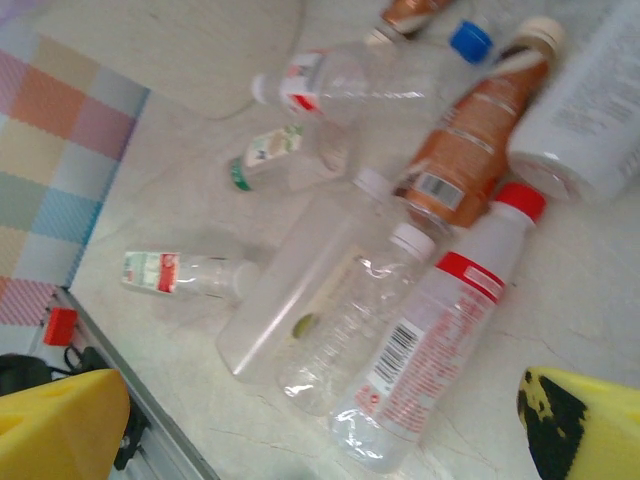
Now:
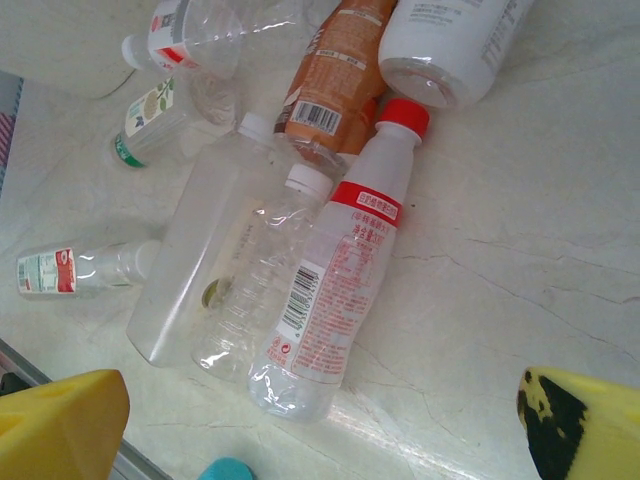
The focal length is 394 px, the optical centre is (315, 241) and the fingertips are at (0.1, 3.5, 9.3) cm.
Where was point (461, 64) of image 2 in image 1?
[595, 170]
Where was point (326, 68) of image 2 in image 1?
[456, 147]
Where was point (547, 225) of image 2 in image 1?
out of view
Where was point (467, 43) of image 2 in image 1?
[605, 153]
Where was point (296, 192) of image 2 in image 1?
[400, 249]
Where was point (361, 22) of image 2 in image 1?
[496, 109]
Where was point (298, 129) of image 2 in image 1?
[419, 197]
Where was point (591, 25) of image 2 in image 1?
out of view
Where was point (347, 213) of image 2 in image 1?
[453, 284]
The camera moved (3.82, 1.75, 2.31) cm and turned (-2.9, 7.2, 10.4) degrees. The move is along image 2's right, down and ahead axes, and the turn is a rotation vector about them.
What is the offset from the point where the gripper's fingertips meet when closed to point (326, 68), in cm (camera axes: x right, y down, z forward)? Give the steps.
Match in image 1: (456, 147)
Lens distortion: small
Without the rotation = (456, 147) rotated by (2.9, -7.2, -10.4) degrees = (384, 110)
Shift in x = 384 - 326 = 58 px
Pixels from centre = 384 - 315 = 69 px
Depth = (focal length * move right - pixels from centre * move ahead) / shift = (394 * 3.82 - 69 * 2.31) / 58 = (1505.08 - 159.39) / 58 = 1345.69 / 58 = 23.2 cm
Right of the camera = (x - centre x) * depth / focal length = (326 - 315) * 23.2 / 394 = 0.6 cm
Down from the camera = (y - centre y) * depth / focal length = (68 - 241) * 23.2 / 394 = -10.2 cm
From the fingertips = (right, down, depth) - fingertips = (0.6, -10.2, 23.2) - (0.1, 3.5, 9.3) = (0.5, -13.7, 13.9) cm
If I closed now, would that point be between the fingertips? no
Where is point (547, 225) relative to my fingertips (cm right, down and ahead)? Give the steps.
Match in image 1: out of view, so can't triangulate
Depth by eye ~ 21.6 cm
Right of the camera ~ 12.9 cm
Down from the camera ~ -0.9 cm
From the fingertips = (right, down, depth) - fingertips = (12.9, -0.9, 21.6) - (0.1, 3.5, 9.3) = (12.8, -4.4, 12.3) cm
If I closed now, would that point be between the fingertips? no
